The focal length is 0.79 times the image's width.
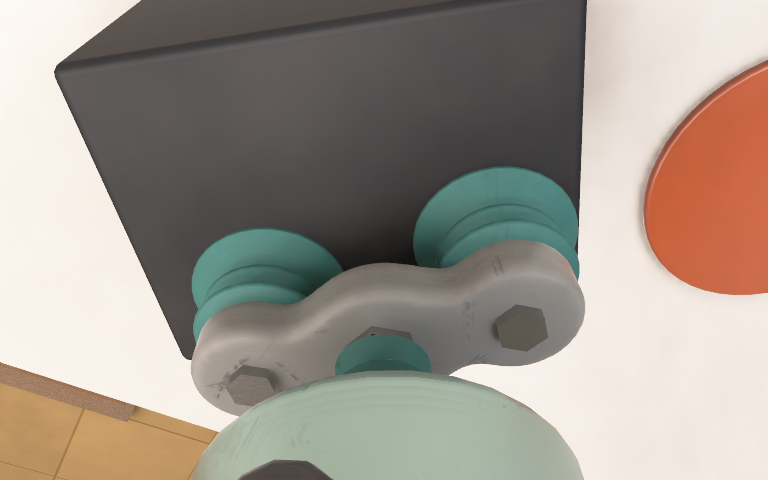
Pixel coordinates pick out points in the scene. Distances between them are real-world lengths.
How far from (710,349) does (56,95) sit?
27.4 centimetres

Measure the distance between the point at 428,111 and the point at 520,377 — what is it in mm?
194

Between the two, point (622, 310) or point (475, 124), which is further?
point (622, 310)

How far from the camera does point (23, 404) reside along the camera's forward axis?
1414 millimetres

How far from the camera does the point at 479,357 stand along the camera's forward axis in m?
0.107

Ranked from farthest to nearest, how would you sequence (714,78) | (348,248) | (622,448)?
(622,448), (714,78), (348,248)

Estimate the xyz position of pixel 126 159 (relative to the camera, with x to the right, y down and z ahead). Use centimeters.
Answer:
(-4.7, -1.5, 11.2)

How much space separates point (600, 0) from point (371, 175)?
114mm

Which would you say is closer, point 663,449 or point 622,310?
point 622,310

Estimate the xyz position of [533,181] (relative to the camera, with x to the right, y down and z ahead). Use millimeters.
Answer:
(28, -11, 114)

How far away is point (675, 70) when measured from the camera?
0.198 meters

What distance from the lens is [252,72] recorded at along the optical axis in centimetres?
10.3

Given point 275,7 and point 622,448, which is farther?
point 622,448

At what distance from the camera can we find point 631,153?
0.214 metres

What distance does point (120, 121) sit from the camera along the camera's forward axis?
10.8 centimetres

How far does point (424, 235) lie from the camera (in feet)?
0.395

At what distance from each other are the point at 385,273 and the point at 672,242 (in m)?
0.167

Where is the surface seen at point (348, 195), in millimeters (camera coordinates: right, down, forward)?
(-7, -8, 117)

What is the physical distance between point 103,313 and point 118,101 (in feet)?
0.546

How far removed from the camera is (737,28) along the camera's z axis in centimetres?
19.1

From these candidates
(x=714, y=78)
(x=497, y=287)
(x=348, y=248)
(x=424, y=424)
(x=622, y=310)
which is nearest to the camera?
(x=424, y=424)

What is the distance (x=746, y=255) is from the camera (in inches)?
9.24
